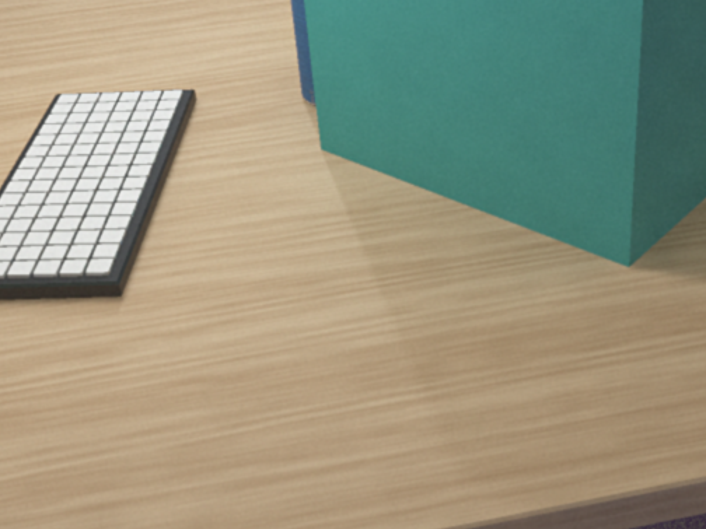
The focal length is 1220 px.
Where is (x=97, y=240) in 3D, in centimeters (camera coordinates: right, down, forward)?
(-19.0, -1.8, 91.3)

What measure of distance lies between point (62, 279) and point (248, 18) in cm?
48.3

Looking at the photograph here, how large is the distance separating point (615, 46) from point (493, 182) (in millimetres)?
169

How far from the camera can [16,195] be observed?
38.31 inches

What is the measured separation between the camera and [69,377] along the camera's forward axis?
2.651 feet

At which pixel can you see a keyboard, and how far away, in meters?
(74,199), 0.961 meters

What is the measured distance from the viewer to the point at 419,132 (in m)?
0.935

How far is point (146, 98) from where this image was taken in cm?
109.5

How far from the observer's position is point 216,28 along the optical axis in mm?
1253

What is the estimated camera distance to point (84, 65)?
1205 millimetres

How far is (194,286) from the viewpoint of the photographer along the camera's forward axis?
880mm

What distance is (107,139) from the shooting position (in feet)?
3.406

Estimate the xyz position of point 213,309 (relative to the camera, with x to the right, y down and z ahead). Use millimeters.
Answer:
(-97, 32, 855)

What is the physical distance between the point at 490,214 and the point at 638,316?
162 millimetres
